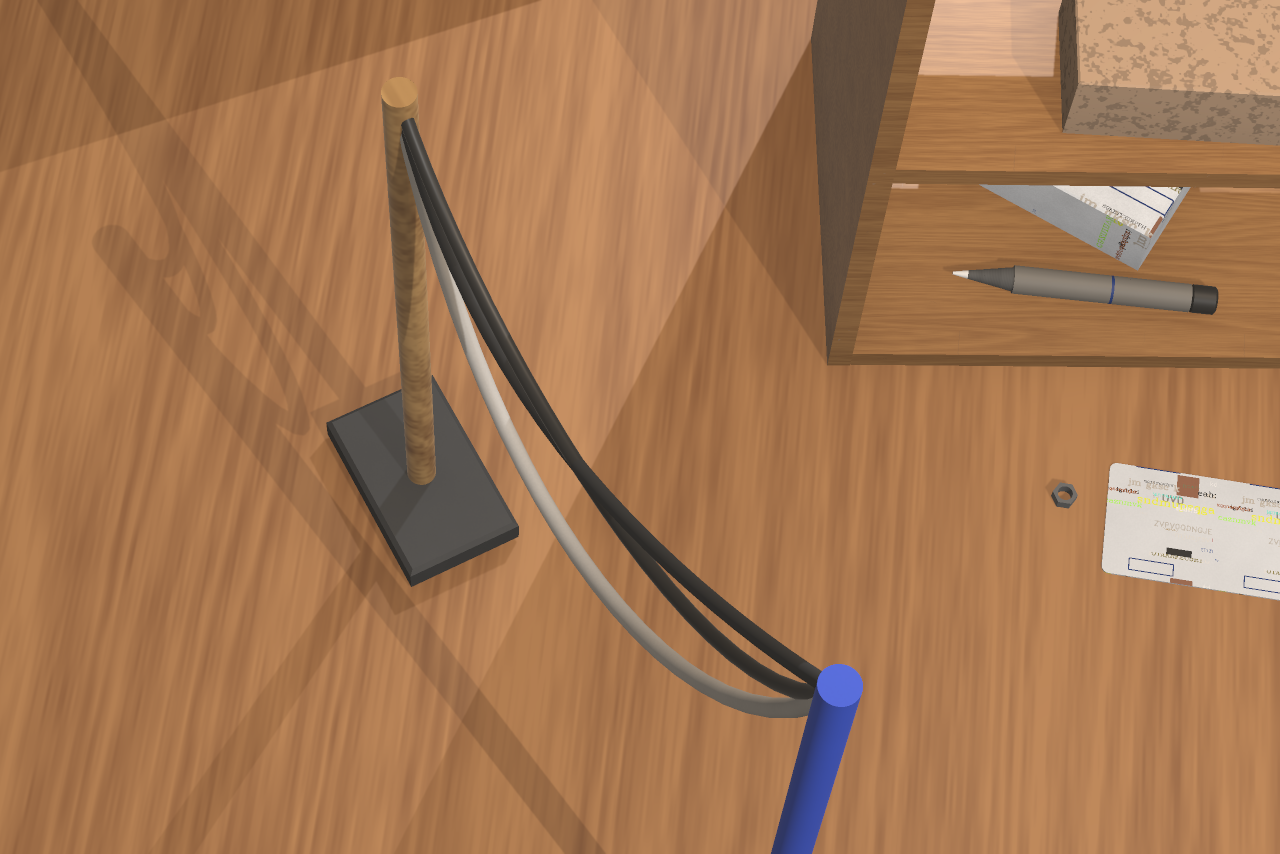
Camera-to-marker located at column 1099, row 288 range? -> Somewhere near 1.25 m.
What's the distance to the nut located at column 1067, row 489 from the camera position? -> Depth: 1.23 m.
Check whether the distance from the camera to pixel column 811, row 103 exceeds 0.7 m. Write 1 for yes and 0 for no. -> 1
